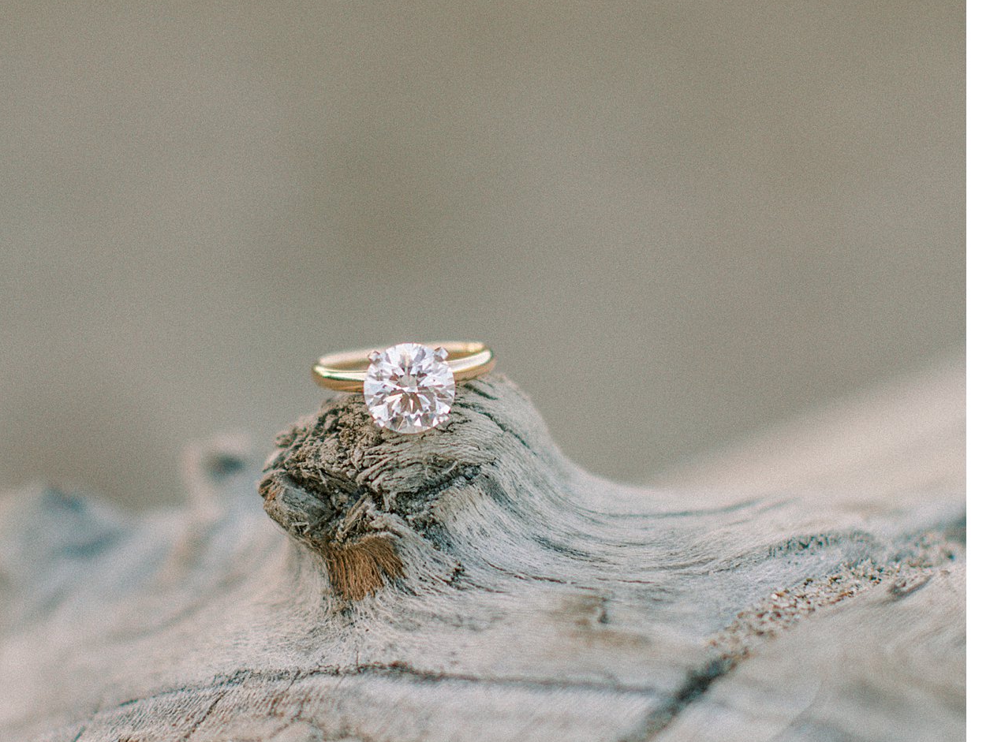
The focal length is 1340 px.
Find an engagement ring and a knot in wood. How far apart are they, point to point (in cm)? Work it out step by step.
Engagement ring: pixel (405, 380), depth ~ 14.2 cm
Knot in wood: pixel (397, 485), depth ~ 13.3 cm
Gap across the image ~ 1.0 cm
Depth gap = 14.2 - 13.3 = 0.9 cm
Total distance = sqrt(gap across the image**2 + depth gap**2) = sqrt(1.0**2 + 0.9**2) = 1.3 cm
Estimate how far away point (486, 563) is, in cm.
13.4
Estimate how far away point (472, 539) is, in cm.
13.5
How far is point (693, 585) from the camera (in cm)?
13.2
